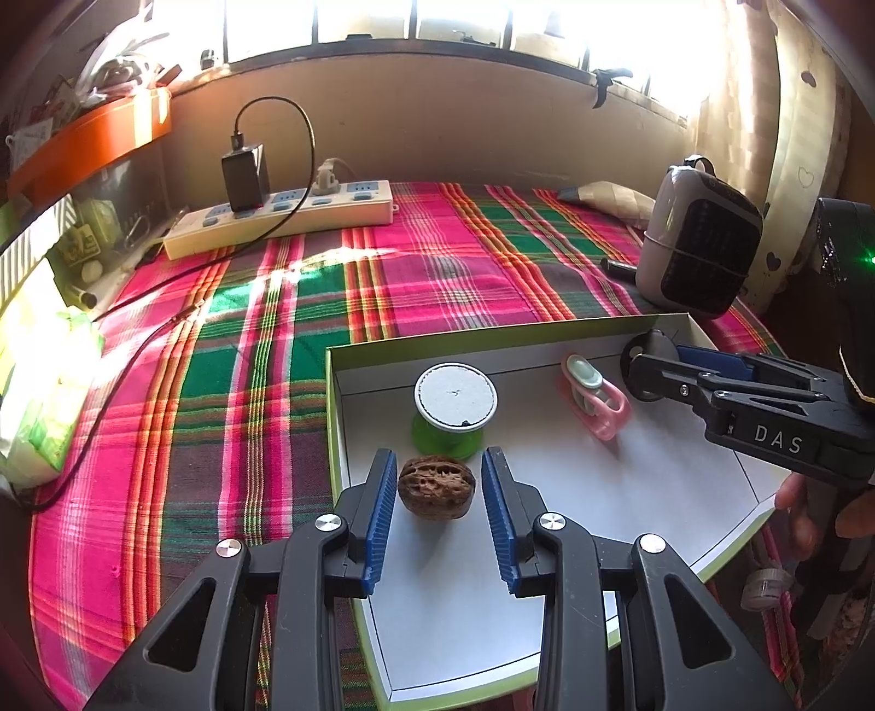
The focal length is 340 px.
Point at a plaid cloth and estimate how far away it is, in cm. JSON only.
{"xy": [211, 448], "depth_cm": 14.5}
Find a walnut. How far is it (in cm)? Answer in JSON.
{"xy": [436, 487], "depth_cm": 11.9}
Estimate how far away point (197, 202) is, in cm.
38.0
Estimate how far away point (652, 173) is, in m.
0.472
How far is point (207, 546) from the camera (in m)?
0.112
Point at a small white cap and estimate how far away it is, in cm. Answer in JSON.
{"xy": [454, 396], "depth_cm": 13.7}
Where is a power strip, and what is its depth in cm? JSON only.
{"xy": [360, 203], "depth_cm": 28.9}
